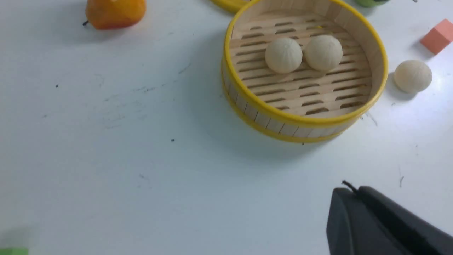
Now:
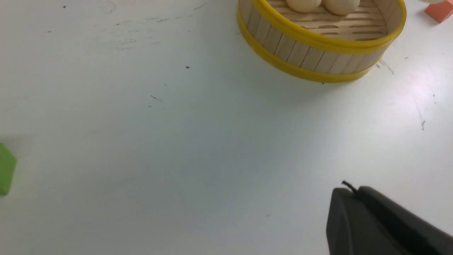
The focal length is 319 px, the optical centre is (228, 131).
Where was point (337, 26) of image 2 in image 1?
[318, 84]
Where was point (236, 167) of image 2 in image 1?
[215, 246]
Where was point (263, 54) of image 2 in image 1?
[245, 118]
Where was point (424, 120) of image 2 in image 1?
[402, 176]
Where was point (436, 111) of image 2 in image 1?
[417, 164]
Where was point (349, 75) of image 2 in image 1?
[328, 137]
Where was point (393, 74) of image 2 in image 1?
[376, 126]
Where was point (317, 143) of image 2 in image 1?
[293, 213]
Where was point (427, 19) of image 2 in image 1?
[423, 51]
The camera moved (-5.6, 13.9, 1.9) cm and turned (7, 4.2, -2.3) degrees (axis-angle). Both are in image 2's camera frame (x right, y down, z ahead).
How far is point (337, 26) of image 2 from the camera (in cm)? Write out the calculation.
Same point in image 1: (318, 84)
Lens distortion: small
With the camera's turn undone = (318, 84) rotated by (-7, -4.2, 2.3) degrees = (293, 127)
Shift in y = 127 − 26 = 101 px
Pixels from centre = 127 − 131 = -4 px
Depth = (focal length × move down − pixels from centre × move ahead) / shift = (319 × 13.9 − (-4) × 1.9) / 101 = (4434.1 − (-7.6)) / 101 = 4441.7 / 101 = 44.0 cm
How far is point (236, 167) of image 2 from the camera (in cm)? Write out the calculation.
Same point in image 1: (215, 246)
Lens distortion: small
With the camera's turn undone = (215, 246) rotated by (-7, -4.2, 2.3) degrees = (184, 292)
Shift in y = 292 − 167 = 125 px
Pixels from centre = 292 − 131 = 161 px
Depth = (focal length × move down − pixels from centre × move ahead) / shift = (319 × 13.9 − 161 × 1.9) / 125 = (4434.1 − 305.9) / 125 = 4128.2 / 125 = 33.0 cm
